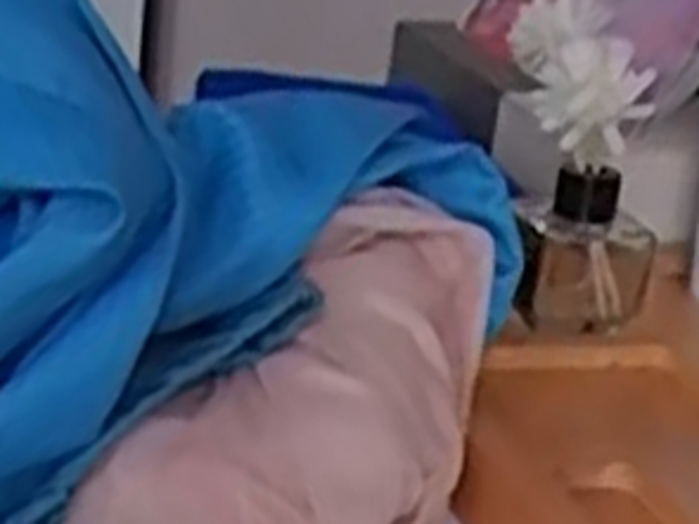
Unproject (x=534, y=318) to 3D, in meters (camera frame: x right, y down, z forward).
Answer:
(0.069, 0.021, 0.640)

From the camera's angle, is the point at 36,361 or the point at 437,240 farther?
the point at 437,240

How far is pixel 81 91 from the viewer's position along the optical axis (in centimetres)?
44.8

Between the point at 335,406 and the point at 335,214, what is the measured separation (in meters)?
0.078

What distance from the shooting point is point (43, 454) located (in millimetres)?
466

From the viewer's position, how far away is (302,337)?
526 mm

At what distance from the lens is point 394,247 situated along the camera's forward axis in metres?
0.562

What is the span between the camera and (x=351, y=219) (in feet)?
1.792

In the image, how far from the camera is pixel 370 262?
558 mm

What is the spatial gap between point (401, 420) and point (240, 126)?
10.8cm

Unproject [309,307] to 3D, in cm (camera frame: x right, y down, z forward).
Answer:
(-1.2, 1.4, 52.5)

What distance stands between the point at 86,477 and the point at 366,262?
12.9cm

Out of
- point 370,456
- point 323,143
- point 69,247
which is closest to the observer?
point 69,247

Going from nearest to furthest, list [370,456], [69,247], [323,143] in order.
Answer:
[69,247]
[370,456]
[323,143]

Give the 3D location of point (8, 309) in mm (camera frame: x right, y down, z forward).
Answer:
(-89, 12, 443)

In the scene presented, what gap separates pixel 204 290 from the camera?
1.732ft

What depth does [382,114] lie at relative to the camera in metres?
0.557

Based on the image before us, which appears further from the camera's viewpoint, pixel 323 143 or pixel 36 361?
pixel 323 143

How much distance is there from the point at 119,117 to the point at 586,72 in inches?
8.21

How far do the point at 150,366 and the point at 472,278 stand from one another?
125 mm

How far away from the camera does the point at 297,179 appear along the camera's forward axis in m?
0.542

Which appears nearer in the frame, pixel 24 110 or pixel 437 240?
pixel 24 110

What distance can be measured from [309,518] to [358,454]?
1.06 inches
